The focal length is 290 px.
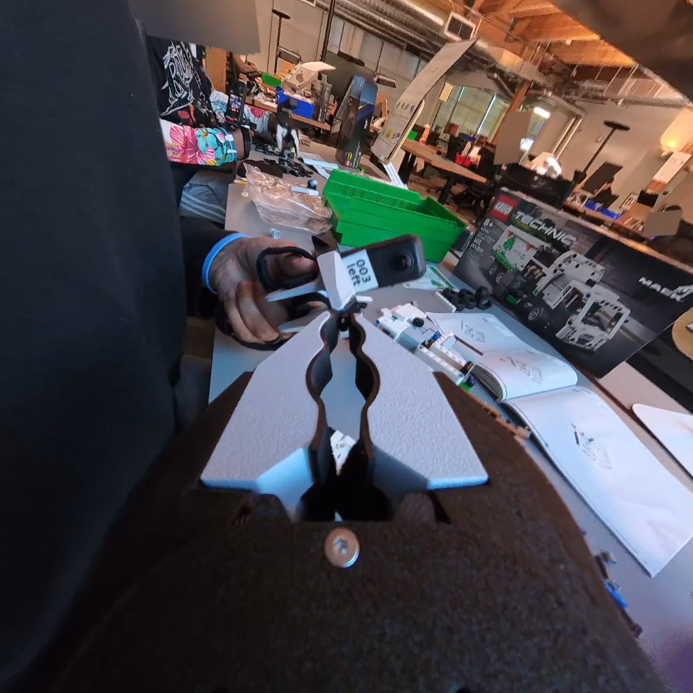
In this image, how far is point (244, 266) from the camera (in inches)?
10.64

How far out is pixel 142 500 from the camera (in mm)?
60

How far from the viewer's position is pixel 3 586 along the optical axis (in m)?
0.127

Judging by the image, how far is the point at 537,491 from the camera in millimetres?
62

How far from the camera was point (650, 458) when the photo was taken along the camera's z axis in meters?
0.371

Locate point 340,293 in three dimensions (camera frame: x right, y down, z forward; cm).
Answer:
(-0.3, -3.0, 16.3)

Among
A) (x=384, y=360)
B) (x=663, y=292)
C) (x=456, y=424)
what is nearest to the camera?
(x=456, y=424)

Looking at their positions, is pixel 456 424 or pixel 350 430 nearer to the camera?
pixel 456 424

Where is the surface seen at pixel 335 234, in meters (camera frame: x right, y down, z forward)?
(-0.026, -0.256, 0.663)

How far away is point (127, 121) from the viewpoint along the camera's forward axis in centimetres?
15.7

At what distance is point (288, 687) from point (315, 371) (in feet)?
0.231

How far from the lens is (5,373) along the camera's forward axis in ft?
0.371

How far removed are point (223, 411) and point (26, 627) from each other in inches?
7.23

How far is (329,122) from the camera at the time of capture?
8.154ft

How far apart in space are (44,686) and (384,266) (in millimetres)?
290

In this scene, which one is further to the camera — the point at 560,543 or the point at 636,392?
the point at 636,392

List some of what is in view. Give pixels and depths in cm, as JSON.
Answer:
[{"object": "open instruction booklet", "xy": [543, 379], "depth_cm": 41.2}, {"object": "green bin", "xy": [391, 214], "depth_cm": 59.8}, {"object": "white partly built truck model", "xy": [409, 331], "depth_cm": 32.6}, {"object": "grey table", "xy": [240, 210], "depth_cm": 61.5}]

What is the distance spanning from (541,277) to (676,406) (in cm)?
31.7
